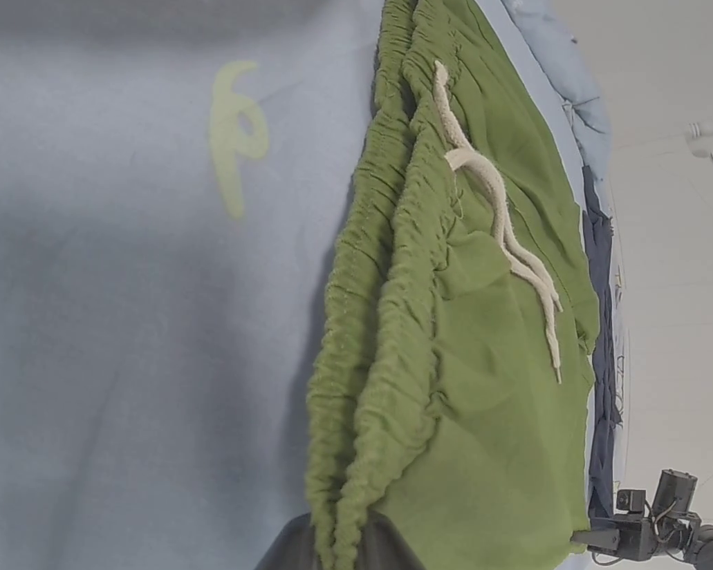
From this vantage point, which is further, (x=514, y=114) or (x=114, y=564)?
(x=514, y=114)

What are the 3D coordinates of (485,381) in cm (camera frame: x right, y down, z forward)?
(5.2, 3.7, 13.5)

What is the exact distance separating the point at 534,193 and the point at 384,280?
0.552 feet

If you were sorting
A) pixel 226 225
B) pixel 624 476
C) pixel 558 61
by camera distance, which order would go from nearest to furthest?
pixel 226 225, pixel 558 61, pixel 624 476

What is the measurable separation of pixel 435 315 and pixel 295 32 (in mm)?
122

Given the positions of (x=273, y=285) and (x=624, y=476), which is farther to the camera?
(x=624, y=476)

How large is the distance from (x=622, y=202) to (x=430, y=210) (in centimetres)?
138.4

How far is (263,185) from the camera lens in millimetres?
107

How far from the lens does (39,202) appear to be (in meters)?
0.060

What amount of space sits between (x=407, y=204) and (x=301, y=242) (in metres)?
0.038

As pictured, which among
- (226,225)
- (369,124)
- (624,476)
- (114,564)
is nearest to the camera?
(114,564)

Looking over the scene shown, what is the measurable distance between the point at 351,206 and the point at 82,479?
0.113 m

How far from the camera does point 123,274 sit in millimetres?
73

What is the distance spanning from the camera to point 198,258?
0.287 feet

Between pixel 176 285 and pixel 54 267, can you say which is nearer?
pixel 54 267

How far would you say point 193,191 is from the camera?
0.089 meters

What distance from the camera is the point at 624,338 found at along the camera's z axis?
0.934 m

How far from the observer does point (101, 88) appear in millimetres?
73

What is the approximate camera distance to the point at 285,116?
0.118 meters

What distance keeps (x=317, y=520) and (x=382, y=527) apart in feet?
0.053

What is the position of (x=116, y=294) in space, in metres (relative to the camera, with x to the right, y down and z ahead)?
(-0.054, 0.001, 0.071)

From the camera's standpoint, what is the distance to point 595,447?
51.4 centimetres

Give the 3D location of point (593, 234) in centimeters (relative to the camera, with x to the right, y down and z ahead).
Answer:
(50.1, -11.9, 68.7)
